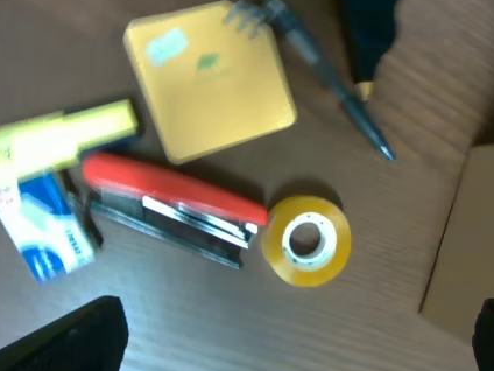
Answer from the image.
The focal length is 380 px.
If the goal is to get the red-and-black stapler located at (148, 196) farther from the photo's vertical midline, should I tap its left or right side? right
Treating the image as a 2D array with row 0 at the bottom, is the red-and-black stapler located at (148, 196) in a lower-numbered row than the tape roll located at (309, 270)? no
In the horizontal range covered by the red-and-black stapler located at (148, 196) and the tape roll located at (309, 270), is the tape roll located at (309, 270) at the left or right end? right
Rotate this image 180 degrees: would the red-and-black stapler located at (148, 196) then appear lower than the tape roll located at (309, 270)? yes
